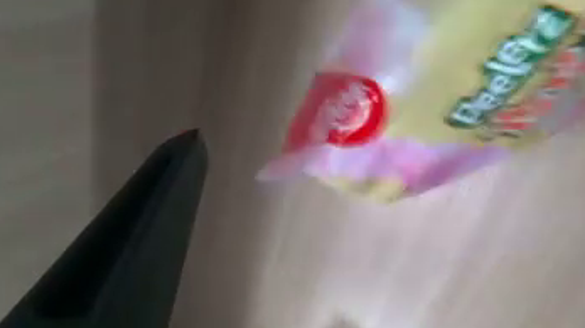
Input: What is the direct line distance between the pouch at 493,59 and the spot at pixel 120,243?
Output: 15.2 cm
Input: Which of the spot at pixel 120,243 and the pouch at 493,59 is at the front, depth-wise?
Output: the spot at pixel 120,243
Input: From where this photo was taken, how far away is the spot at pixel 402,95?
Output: 21.0 cm
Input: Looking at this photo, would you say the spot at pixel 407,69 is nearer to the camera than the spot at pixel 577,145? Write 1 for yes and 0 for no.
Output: 1
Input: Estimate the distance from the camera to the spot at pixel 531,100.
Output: 20.8 cm
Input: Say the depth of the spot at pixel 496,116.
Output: 21.1 cm
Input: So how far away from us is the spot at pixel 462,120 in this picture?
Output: 21.2 cm
